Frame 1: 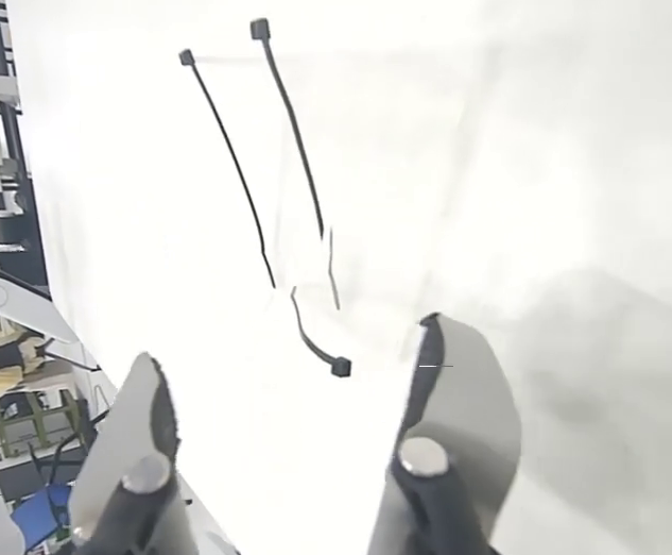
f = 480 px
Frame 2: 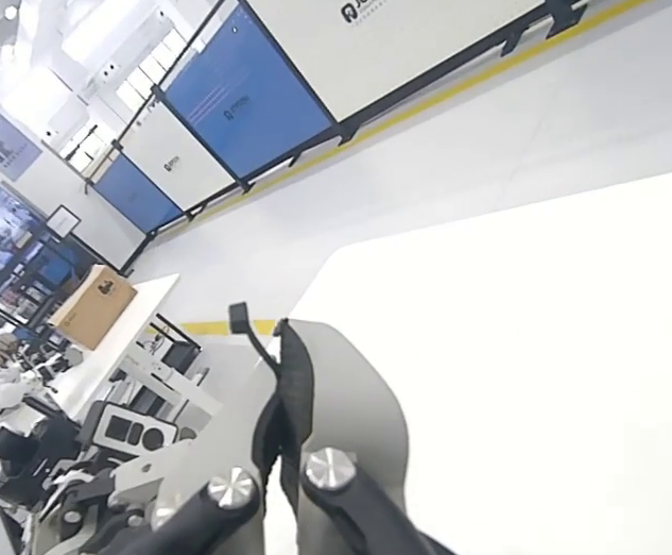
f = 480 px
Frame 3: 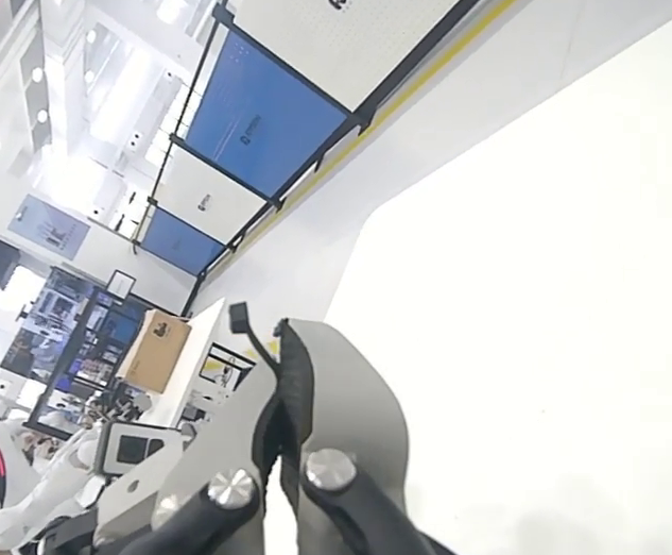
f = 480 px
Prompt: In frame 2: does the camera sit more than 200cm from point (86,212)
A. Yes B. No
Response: A

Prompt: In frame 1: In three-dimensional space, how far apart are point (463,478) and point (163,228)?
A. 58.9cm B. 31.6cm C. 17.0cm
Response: B

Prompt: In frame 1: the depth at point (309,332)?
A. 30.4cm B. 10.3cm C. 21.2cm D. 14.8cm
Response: C

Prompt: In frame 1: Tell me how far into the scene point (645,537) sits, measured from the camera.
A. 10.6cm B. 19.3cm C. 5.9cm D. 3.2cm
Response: A

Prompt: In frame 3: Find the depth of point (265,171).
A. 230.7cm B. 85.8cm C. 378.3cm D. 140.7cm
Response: C

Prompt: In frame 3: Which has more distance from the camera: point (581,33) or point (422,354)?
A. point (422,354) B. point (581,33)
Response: B

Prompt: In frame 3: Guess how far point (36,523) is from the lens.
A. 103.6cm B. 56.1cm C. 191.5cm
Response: A

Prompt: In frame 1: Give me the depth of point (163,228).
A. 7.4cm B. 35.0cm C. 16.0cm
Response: B

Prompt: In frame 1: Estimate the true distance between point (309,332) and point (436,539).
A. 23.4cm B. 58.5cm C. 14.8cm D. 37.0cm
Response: C

